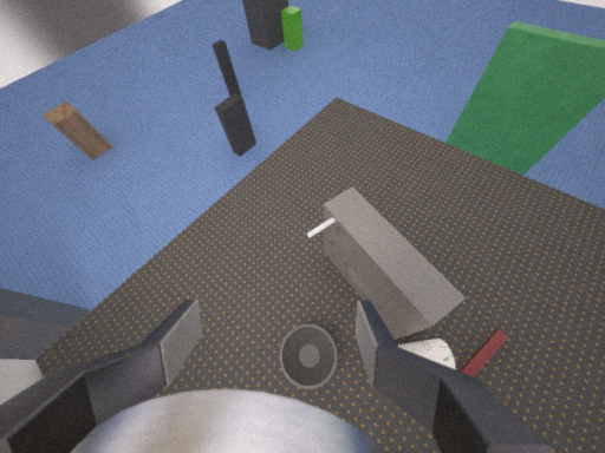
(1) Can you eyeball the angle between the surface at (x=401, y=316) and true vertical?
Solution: 0°
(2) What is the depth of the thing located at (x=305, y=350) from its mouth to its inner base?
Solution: 1.6 inches
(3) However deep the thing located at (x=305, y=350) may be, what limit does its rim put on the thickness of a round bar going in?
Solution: 3.4 inches
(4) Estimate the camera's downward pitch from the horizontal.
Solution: 60°
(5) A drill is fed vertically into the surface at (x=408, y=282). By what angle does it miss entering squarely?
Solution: 0°
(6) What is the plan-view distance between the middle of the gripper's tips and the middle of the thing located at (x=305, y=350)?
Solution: 0.3 inches
